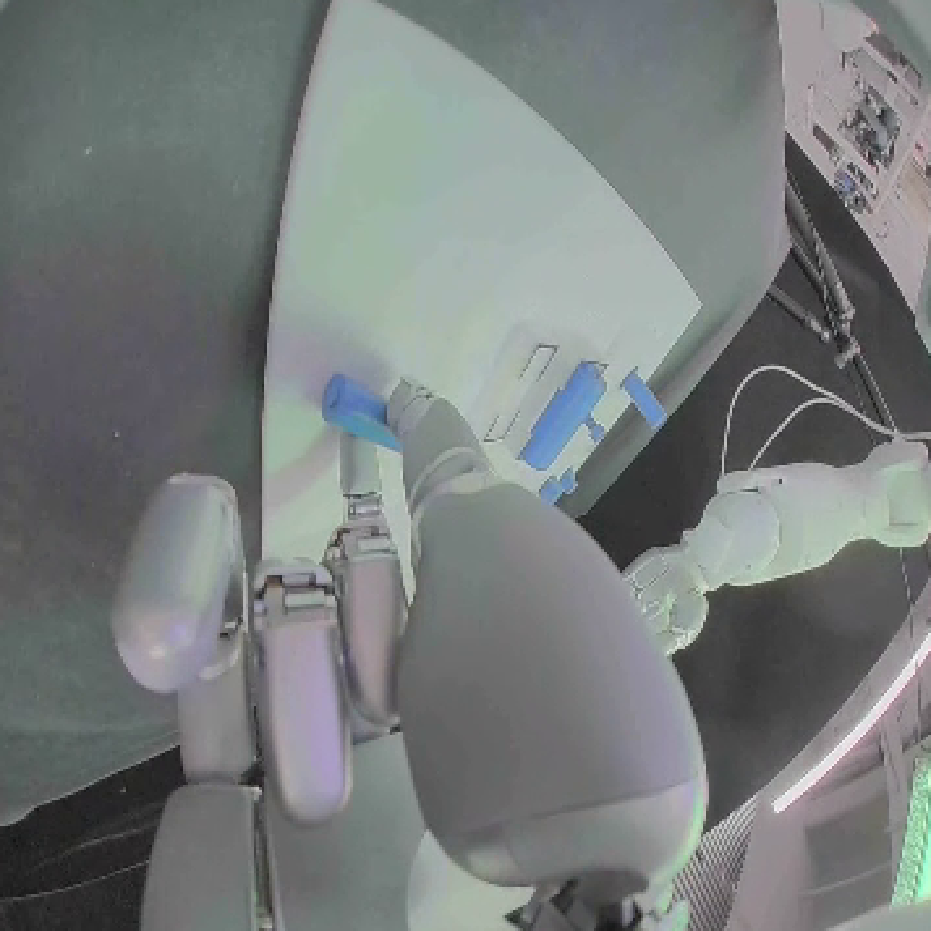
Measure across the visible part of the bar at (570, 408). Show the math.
True span ≈ 6.5 cm
Edges: (528, 465), (602, 366)
Span in the image = √((602 - 528)² + (465 - 366)²) = 124 px
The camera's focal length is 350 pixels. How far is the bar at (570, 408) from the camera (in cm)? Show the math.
Distance from the camera = focal length · true span / span in the image = 350 · 6.5 / 124 = 18.3 cm
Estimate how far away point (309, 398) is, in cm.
11.4
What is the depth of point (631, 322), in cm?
21.8
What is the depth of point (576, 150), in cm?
9.7
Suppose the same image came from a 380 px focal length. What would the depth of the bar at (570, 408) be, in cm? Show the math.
Distance from the camera = focal length · true span / span in the image = 380 · 6.5 / 124 = 19.9 cm
